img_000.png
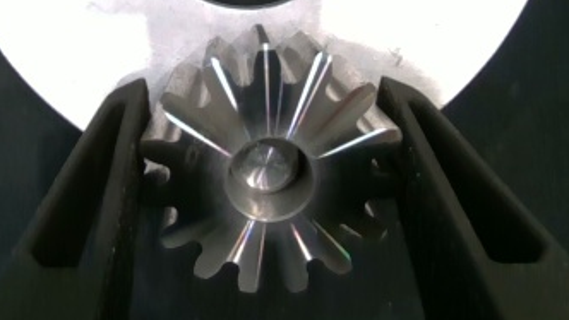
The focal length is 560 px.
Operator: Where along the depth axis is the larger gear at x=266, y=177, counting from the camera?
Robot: 10.8 cm
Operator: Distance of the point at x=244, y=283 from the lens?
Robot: 11.0 cm
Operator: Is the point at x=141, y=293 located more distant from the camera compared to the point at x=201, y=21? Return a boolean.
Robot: True
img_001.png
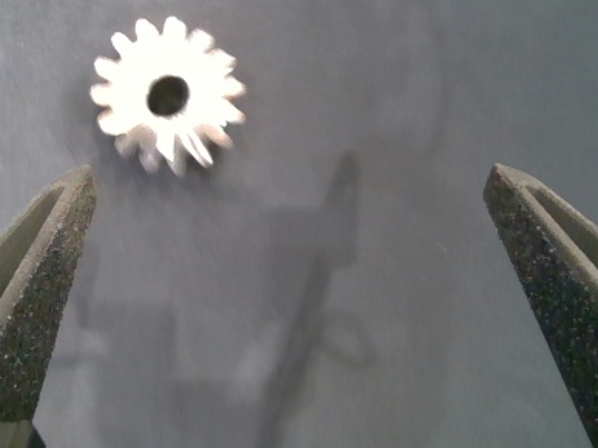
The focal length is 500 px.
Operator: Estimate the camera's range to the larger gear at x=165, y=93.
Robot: 17.1 cm
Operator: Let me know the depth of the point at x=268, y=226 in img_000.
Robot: 10.7 cm
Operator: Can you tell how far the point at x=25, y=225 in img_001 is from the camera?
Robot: 9.5 cm
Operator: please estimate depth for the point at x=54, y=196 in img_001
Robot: 10.7 cm
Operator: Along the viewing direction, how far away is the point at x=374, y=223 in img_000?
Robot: 11.2 cm
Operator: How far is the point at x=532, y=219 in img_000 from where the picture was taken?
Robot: 8.9 cm
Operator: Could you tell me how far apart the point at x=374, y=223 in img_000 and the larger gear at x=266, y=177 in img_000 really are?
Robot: 2.3 cm
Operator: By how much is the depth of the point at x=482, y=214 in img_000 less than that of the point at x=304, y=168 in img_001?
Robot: 11.9 cm
